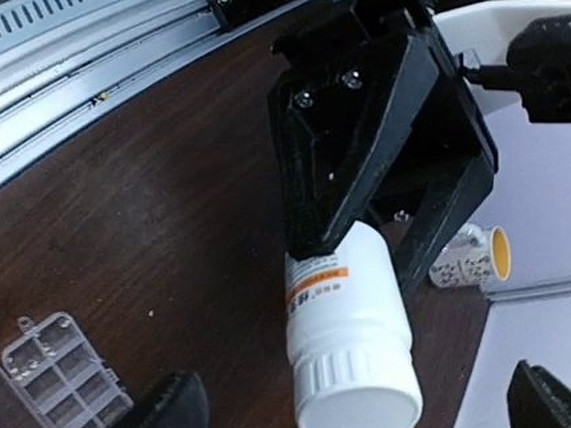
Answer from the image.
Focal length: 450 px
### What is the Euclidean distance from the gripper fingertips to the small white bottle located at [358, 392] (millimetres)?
~6mm

